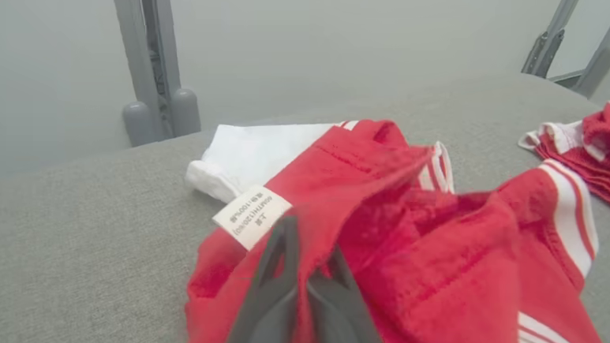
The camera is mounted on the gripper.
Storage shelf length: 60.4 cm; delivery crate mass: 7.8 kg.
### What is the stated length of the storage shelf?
60.4 cm.

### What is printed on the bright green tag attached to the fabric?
The tag is white, not green; it bears dark printed characters.

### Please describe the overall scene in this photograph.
Red and white fabric items lie on a grey, textured surface, with a gripper visible at the bottom of the view. One item bears a white tag with printed text, and another lies partly in view at the right edge. Behind the surface are pale panels with grey vertical supports.

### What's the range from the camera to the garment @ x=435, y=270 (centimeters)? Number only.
12.4

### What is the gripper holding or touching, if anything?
A piece of red fabric.

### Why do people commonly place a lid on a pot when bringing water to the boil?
A lid retains heat and steam, so the water boils sooner.

